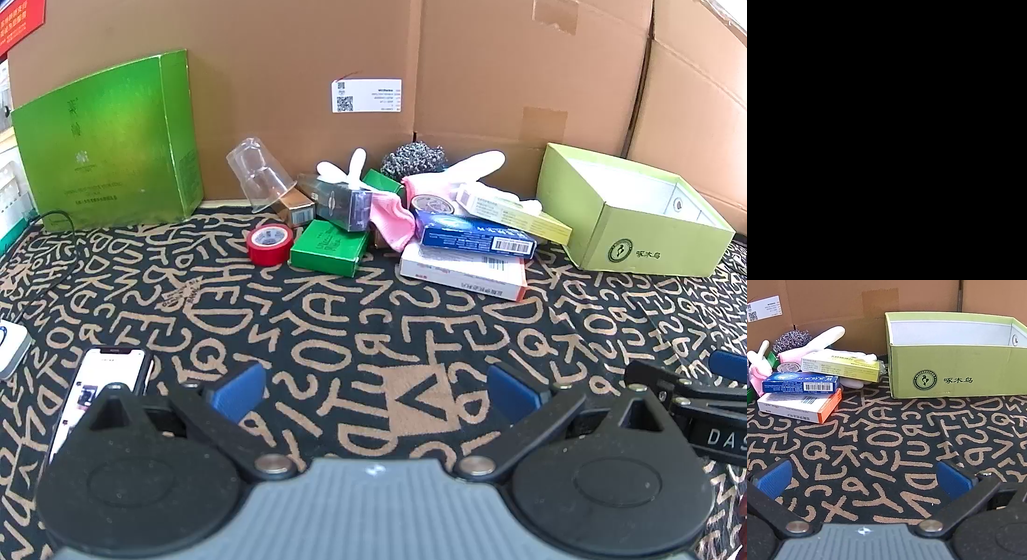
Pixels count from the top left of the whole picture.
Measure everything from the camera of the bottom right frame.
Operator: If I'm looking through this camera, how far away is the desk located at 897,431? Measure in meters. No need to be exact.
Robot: 0.28 m
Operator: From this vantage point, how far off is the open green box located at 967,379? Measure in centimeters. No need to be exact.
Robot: 32 cm
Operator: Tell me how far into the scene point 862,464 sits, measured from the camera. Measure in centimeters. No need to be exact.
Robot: 24 cm
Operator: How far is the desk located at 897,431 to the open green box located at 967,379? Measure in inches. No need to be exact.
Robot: 5 in
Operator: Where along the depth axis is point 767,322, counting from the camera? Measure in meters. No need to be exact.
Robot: 0.38 m
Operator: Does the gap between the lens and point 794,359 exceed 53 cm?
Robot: no
